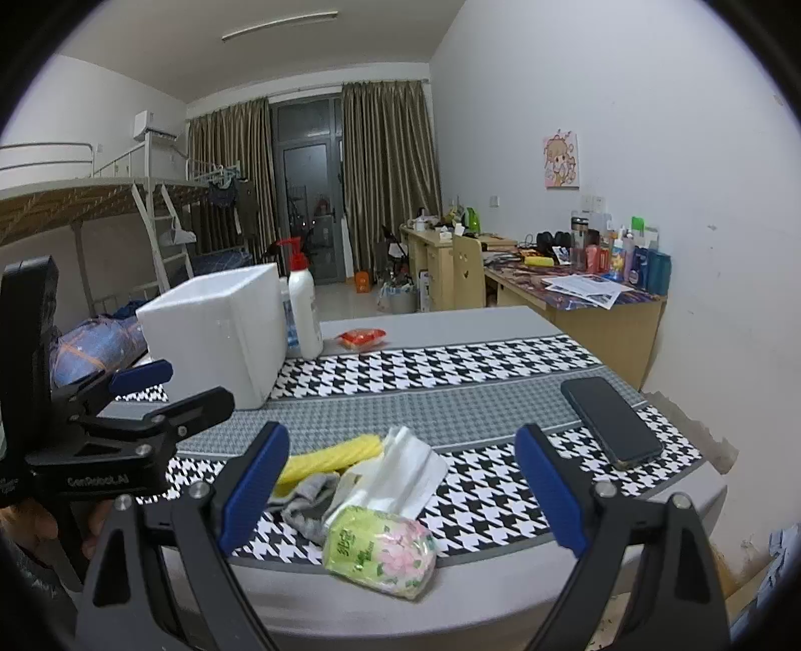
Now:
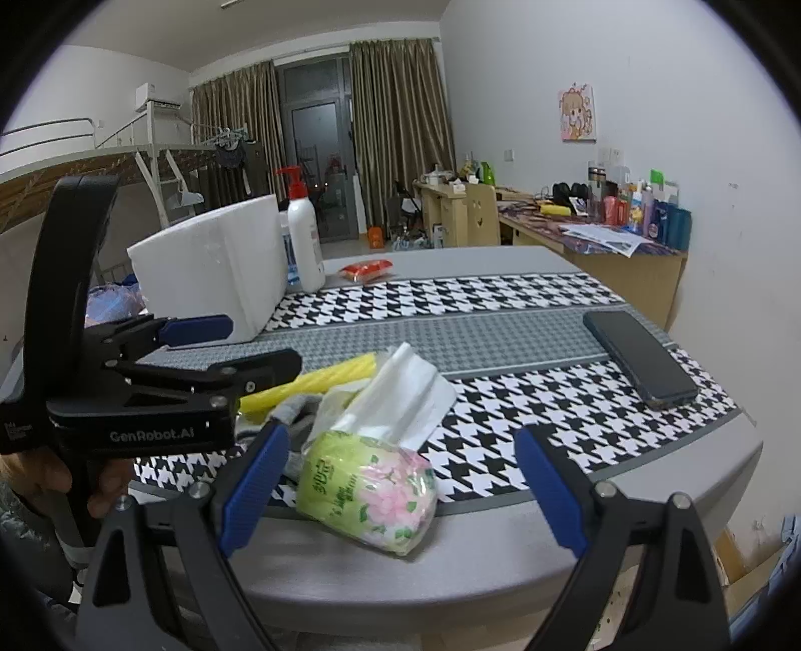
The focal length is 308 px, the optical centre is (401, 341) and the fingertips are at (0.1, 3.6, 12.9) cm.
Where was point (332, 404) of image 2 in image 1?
[346, 482]
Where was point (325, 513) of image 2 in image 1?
[348, 570]
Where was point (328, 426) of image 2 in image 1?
[344, 500]
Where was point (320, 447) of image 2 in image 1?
[342, 520]
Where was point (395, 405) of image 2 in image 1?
[398, 481]
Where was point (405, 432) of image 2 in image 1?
[406, 502]
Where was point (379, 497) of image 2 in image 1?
[392, 557]
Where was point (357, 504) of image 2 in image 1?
[374, 563]
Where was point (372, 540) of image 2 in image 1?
[387, 588]
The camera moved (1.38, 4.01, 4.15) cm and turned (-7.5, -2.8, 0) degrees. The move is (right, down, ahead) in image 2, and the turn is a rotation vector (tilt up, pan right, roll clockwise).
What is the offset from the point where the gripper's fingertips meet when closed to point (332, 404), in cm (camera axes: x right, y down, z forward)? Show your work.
In image 1: (346, 482)
Lens distortion: too large to triangulate
Estimated depth ≈ 19.8 cm
Right of the camera ≈ -4.6 cm
Down from the camera ≈ 4.2 cm
Offset = (right, down, depth) - fingertips = (-4.6, 4.2, 19.8) - (0.1, 3.6, 12.9) = (-4.7, 0.6, 6.9) cm
Would the fingertips close on that exact spot? no
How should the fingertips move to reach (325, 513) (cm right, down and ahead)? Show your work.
In image 1: (348, 570)
Lens distortion: significant, but it mostly cancels in the depth
With the camera's turn undone = (348, 570) rotated by (7.5, 2.8, 0) degrees = (367, 511)
Disparity in x = 367 - 325 = 42 px
Pixels from centre = 367 - 401 = -34 px
Depth = (focal length · move right - pixels from centre · move ahead) / disparity = (308 · 1.38 - (-34) · 4.15) / 42 = (425.04 - (-141.1)) / 42 = 566.14 / 42 = 13.5 cm
Right of the camera ≈ -3.8 cm
Down from the camera ≈ 8.7 cm
Offset = (right, down, depth) - fingertips = (-3.8, 8.7, 13.5) - (0.1, 3.6, 12.9) = (-3.9, 5.1, 0.6) cm
Would the fingertips close on that exact spot? no
